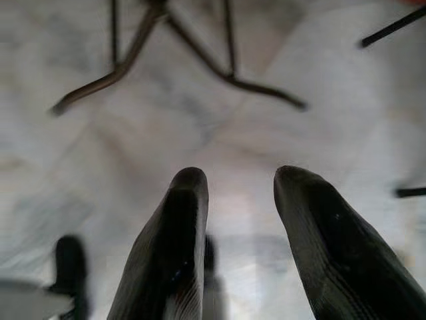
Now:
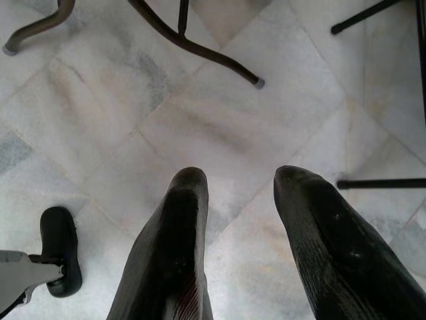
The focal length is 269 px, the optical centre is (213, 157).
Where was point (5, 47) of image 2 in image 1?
[53, 108]
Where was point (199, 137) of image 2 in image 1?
[253, 168]
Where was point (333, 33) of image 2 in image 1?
[362, 46]
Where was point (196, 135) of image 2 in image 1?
[250, 167]
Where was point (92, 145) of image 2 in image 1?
[151, 191]
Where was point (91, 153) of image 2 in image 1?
[151, 199]
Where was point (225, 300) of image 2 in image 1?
out of view
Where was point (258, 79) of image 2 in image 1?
[302, 103]
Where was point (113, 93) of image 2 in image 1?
[163, 137]
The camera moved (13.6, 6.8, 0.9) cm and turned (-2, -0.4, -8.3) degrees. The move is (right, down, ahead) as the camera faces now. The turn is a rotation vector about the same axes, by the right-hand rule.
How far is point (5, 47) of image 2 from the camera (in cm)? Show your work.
Same point in image 1: (53, 108)
Lens distortion: small
Corrected for the turn = (53, 108) rotated by (2, 0.4, 8.3) degrees = (64, 76)
Parallax in x = 64 - 5 = 59 px
Pixels from centre = 64 - 213 = -149 px
Depth = (focal length * move right - pixels from centre * move ahead) / parallax = (269 * 13.6 - (-149) * 0.9) / 59 = (3658.4 - (-134.1)) / 59 = 3792.5 / 59 = 64.3 cm
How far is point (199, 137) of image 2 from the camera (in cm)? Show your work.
Same point in image 1: (253, 168)
Lens distortion: small
Corrected for the turn = (253, 168) rotated by (2, 0.4, 8.3) degrees = (254, 164)
Parallax in x = 254 - 199 = 55 px
Pixels from centre = 254 - 213 = 41 px
Depth = (focal length * move right - pixels from centre * move ahead) / parallax = (269 * 13.6 - 41 * 0.9) / 55 = (3658.4 - 36.9) / 55 = 3621.5 / 55 = 65.8 cm
